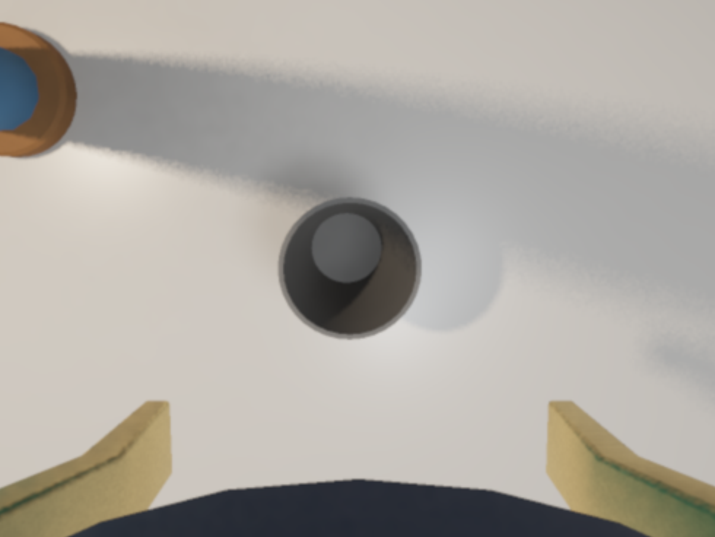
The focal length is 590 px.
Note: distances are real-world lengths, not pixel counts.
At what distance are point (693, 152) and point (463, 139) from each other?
0.568 feet

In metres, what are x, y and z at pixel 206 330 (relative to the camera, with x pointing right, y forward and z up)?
(-0.114, 0.443, -0.047)

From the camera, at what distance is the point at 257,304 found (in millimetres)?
442

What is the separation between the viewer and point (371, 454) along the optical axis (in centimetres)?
46.4

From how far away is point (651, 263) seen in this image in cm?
44.8

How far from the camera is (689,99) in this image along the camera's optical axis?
43.0 centimetres

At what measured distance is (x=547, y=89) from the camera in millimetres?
425

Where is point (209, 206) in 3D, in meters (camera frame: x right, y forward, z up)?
(-0.109, 0.429, 0.046)

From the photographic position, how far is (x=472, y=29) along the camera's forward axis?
0.416m

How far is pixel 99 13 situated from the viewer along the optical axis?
0.405 m

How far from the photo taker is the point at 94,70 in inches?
16.18

